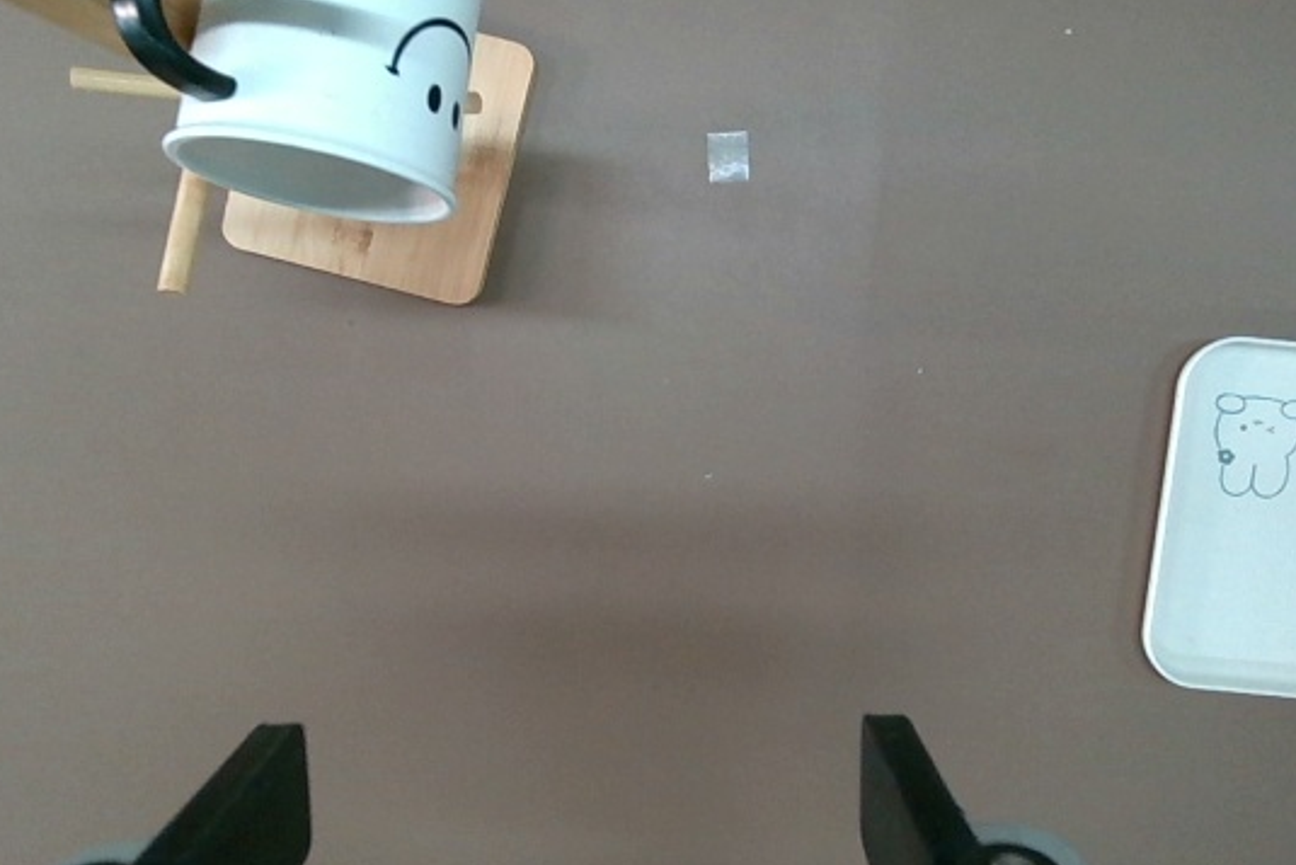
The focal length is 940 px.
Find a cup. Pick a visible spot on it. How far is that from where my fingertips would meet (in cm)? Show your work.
Where the fingertips would meet: pixel (590, 741), depth ≈ 16.4 cm
Cup: pixel (320, 83), depth ≈ 26.4 cm
Ahead = object depth − fingertip depth = 26.4 − 16.4 = 10.0 cm
Right of the fingertips ≈ -8.2 cm
Down from the fingertips ≈ -14.8 cm
Total distance = √(ahead² + right² + down²) = √(10.0² + (-8.2)² + (-14.8)²) = 19.7 cm
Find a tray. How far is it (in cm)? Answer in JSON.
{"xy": [1285, 546], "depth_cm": 57.7}
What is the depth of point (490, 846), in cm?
60.0
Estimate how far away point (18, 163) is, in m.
0.571
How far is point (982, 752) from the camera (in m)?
0.592
